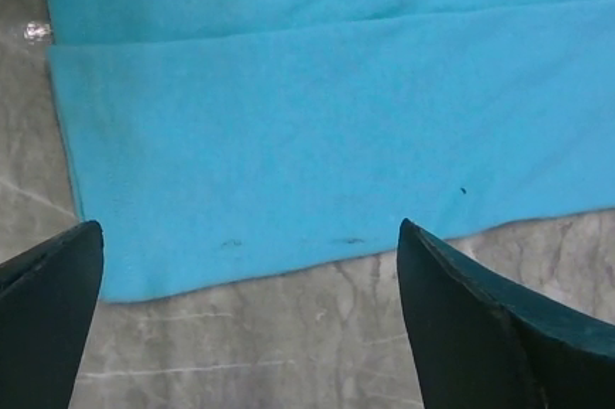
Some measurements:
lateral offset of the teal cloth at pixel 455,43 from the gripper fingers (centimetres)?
Right by 9.0 cm

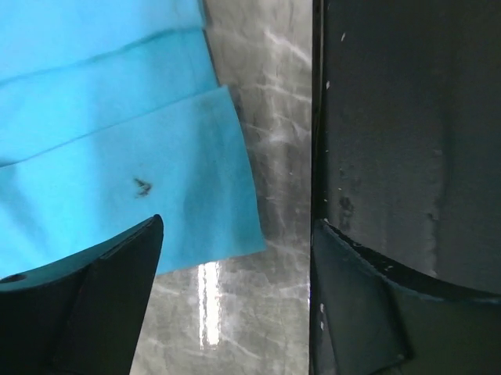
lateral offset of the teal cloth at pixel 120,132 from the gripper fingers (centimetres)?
Left by 7.3 cm

